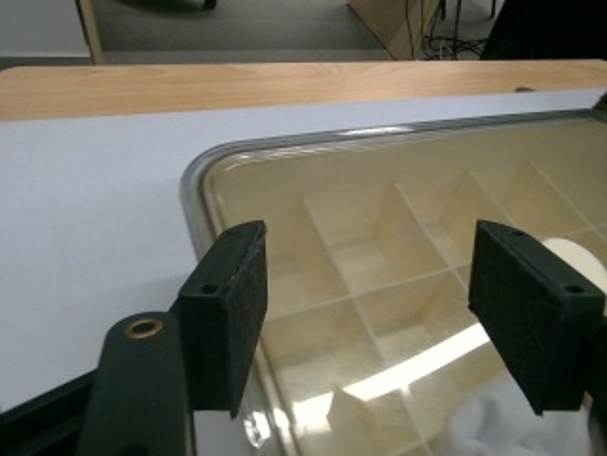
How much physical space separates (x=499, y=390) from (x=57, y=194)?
10.08 inches

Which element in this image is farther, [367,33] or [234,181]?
[367,33]

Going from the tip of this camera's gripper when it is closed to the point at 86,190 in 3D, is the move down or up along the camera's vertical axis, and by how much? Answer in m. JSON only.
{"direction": "up", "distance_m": 0.030}

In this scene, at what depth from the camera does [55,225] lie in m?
0.240

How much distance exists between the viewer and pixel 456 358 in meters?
0.220

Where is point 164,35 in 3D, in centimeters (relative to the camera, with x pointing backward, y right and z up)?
(-151.1, -50.0, 69.5)

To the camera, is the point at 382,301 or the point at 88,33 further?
the point at 88,33

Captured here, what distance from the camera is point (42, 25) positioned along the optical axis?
1149 millimetres

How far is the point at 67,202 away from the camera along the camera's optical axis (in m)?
0.250

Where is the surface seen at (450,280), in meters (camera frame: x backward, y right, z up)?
(-0.204, 0.075, -0.026)

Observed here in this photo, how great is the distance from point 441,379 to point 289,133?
0.685ft

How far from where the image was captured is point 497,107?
41.8cm

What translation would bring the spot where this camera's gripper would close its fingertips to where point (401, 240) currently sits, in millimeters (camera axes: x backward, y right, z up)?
(-125, 41, 0)

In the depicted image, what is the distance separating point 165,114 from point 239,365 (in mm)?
279

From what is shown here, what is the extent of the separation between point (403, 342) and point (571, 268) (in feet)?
0.521

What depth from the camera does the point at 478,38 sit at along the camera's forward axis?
5.997ft

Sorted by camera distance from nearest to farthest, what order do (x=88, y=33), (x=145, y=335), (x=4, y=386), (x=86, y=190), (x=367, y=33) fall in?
(x=145, y=335), (x=4, y=386), (x=86, y=190), (x=88, y=33), (x=367, y=33)

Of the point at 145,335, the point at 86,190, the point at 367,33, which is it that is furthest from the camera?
the point at 367,33

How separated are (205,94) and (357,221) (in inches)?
8.01

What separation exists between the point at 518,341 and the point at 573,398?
0.042 ft

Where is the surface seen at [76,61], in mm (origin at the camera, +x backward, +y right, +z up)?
(-1241, -663, 487)

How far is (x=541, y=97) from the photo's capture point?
1.490 ft

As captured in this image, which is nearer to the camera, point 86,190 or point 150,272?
point 150,272

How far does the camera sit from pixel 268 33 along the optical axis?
1.657 meters

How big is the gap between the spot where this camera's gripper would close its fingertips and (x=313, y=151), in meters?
0.099

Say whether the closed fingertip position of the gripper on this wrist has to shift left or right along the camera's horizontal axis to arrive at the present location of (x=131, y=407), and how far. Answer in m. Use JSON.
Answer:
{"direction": "left", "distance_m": 0.037}

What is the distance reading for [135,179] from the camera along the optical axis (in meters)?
0.271
